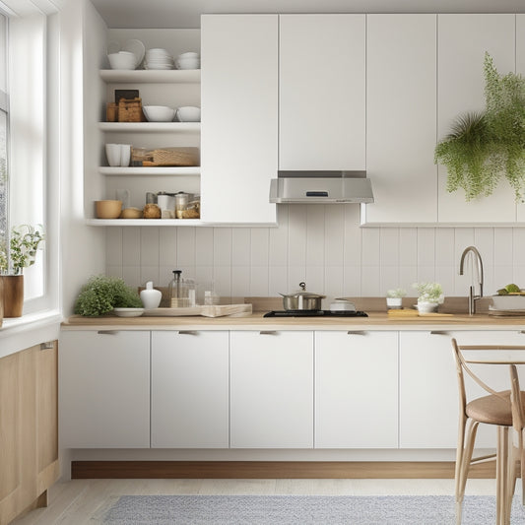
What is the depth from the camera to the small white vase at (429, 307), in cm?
416.8
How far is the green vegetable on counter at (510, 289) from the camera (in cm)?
418.8
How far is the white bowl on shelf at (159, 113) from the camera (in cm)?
434.4
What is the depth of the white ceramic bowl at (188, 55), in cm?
434.4
